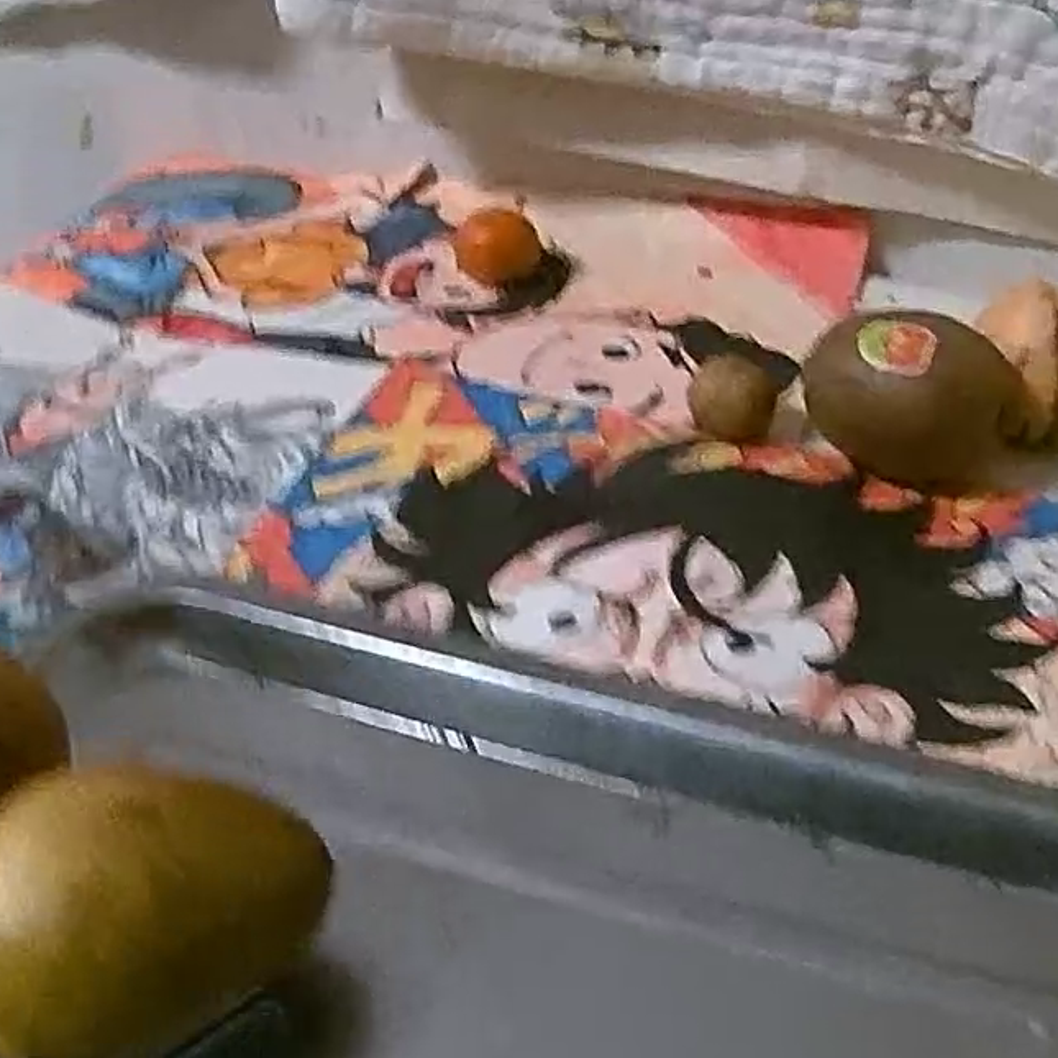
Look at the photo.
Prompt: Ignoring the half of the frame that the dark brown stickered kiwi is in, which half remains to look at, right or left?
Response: left

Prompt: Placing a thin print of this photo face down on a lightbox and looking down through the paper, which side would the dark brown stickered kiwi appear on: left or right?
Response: left

